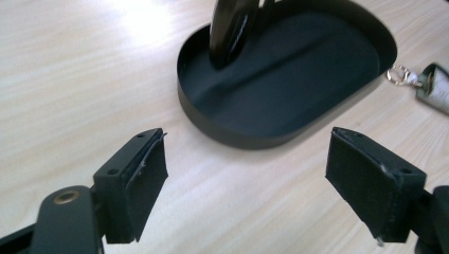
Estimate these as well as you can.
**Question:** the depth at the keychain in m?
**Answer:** 0.280 m

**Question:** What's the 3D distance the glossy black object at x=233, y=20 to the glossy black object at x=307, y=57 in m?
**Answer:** 0.155 m

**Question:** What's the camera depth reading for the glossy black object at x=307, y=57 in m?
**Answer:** 0.294 m

